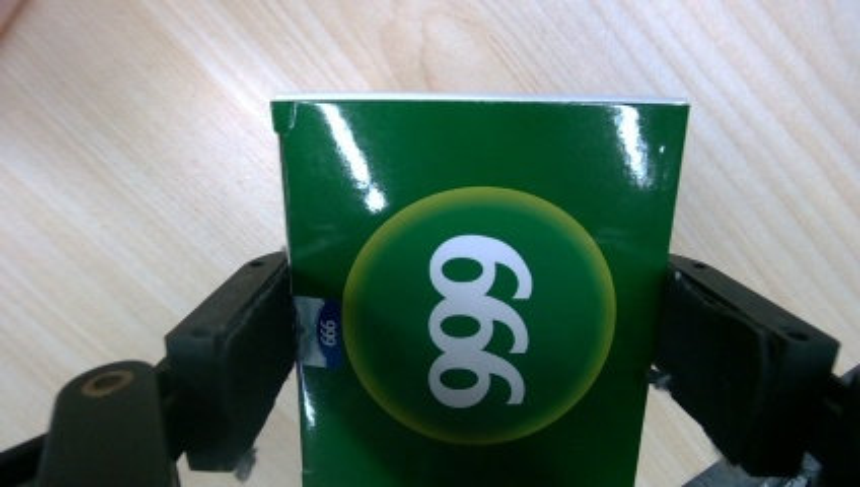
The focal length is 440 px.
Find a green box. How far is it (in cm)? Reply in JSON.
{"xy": [481, 207], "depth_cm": 7.9}
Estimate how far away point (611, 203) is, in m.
0.079
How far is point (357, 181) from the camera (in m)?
0.079
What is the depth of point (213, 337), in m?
0.063
